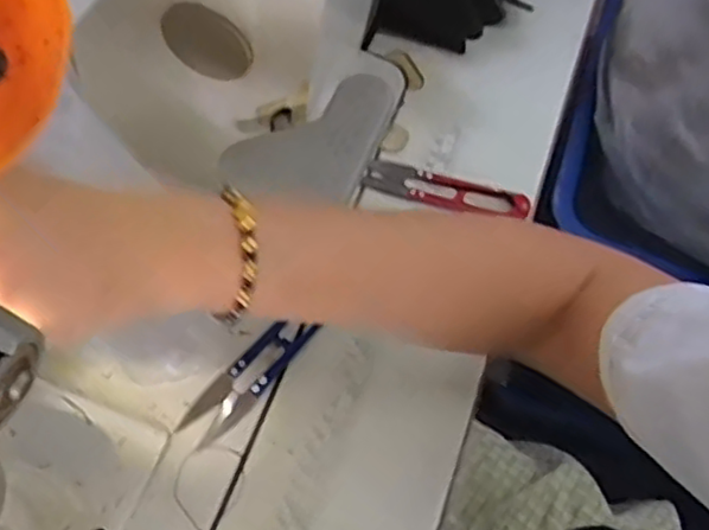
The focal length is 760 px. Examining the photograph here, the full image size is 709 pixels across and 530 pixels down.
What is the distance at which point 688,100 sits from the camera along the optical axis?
1.779ft

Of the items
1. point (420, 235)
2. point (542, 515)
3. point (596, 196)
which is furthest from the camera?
point (596, 196)

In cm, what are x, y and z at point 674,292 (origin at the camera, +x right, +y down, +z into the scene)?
(14.2, 1.2, 33.6)

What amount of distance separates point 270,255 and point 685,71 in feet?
1.28

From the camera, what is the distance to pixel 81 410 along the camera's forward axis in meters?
0.41

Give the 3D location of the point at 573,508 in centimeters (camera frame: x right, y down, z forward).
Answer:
(16.4, 18.2, 57.4)

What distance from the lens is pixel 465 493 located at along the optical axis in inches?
23.21

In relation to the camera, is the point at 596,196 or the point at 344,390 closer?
the point at 344,390

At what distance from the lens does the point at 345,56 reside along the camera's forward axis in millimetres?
548

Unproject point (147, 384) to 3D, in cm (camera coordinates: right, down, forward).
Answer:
(-11.5, 6.7, 43.0)

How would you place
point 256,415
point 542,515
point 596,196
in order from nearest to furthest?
point 256,415
point 542,515
point 596,196

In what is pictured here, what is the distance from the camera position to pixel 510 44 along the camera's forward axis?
22.35 inches

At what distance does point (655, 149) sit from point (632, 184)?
48 mm

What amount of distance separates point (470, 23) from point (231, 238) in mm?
313

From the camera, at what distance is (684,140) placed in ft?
1.82

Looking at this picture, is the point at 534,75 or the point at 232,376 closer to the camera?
the point at 232,376

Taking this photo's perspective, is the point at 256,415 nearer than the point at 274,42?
No

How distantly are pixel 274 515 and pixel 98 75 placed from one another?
0.27 metres

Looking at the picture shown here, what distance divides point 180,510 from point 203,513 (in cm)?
1.2

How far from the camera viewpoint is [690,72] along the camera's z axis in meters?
0.54

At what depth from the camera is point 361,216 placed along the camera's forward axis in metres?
0.36

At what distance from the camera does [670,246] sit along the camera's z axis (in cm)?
61.2

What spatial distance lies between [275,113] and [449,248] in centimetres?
13.1
